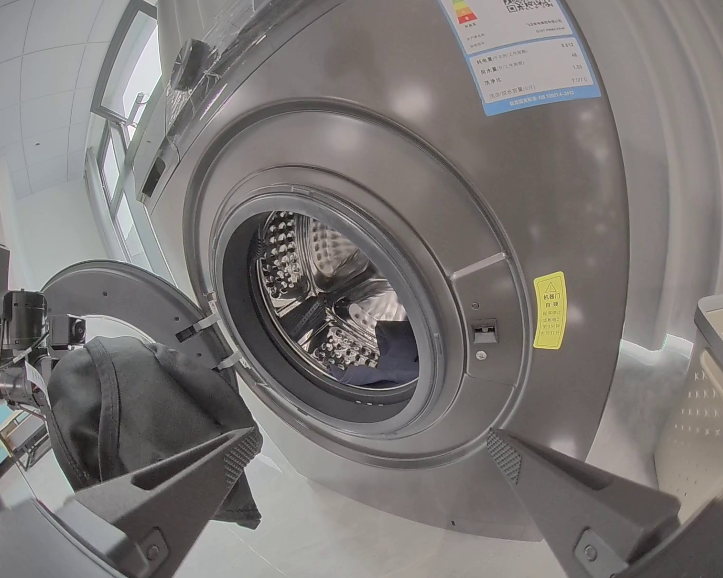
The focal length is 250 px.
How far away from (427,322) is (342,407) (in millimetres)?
241

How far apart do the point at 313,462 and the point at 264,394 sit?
0.18 metres

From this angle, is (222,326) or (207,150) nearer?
(207,150)

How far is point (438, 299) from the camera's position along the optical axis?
17.9 cm

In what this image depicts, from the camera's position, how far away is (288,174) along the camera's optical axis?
0.20 metres

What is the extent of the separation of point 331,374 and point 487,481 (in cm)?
28.4

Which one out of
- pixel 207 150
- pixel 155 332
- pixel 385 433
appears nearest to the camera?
pixel 207 150

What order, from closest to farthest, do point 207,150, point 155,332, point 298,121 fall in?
point 298,121 < point 207,150 < point 155,332

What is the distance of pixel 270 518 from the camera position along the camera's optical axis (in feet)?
1.47

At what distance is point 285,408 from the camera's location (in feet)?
1.30

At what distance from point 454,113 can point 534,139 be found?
0.05 m

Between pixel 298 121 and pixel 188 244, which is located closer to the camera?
pixel 298 121

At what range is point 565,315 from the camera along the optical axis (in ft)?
0.42

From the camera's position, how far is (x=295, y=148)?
7.21 inches

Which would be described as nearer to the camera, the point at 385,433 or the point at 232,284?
the point at 385,433

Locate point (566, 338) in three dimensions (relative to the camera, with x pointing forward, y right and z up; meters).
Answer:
(0.132, 0.136, -0.031)

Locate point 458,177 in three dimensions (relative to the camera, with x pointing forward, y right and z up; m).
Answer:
(0.135, 0.056, 0.066)

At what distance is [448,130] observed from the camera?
0.407 feet

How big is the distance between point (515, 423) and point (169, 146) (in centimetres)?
48.6

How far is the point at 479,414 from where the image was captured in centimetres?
19.7

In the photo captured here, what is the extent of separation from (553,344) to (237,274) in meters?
0.37

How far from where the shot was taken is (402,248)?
177 millimetres

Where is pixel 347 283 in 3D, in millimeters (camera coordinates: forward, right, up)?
(606, -35, 13)
